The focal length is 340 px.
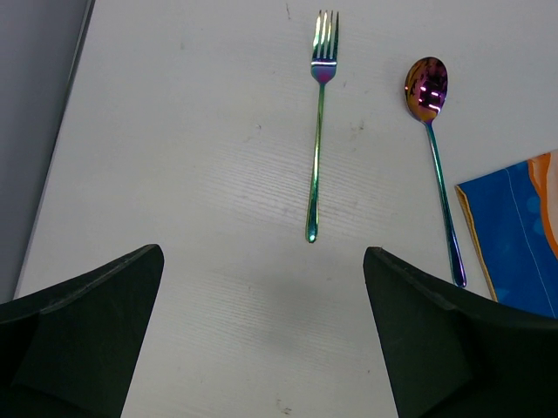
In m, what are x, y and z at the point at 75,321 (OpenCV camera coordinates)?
(-0.051, 0.027, 0.086)

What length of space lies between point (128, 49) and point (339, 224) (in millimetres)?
270

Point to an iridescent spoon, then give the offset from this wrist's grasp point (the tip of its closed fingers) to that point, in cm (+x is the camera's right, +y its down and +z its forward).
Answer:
[433, 148], offset (15.1, -7.8, 16.2)

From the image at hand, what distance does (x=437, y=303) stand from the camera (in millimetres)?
84

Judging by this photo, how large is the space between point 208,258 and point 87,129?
17.8 cm

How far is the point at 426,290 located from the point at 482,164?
27.1cm

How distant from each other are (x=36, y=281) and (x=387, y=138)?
371mm

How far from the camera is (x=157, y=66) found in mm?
334

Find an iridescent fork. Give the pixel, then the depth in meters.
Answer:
[318, 131], 0.320 meters

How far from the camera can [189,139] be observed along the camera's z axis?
33.0 centimetres

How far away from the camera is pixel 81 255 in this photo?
0.334m

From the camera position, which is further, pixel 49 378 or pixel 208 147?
pixel 208 147

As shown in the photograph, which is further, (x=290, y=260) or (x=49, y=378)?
(x=290, y=260)

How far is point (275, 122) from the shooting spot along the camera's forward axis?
32.4cm

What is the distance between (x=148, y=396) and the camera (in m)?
0.325

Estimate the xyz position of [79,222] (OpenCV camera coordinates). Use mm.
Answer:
(-194, 8, 335)

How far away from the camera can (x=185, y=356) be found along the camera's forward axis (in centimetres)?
32.4

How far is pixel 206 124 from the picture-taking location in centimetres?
32.9

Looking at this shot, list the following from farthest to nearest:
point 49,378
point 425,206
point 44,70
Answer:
1. point 44,70
2. point 425,206
3. point 49,378
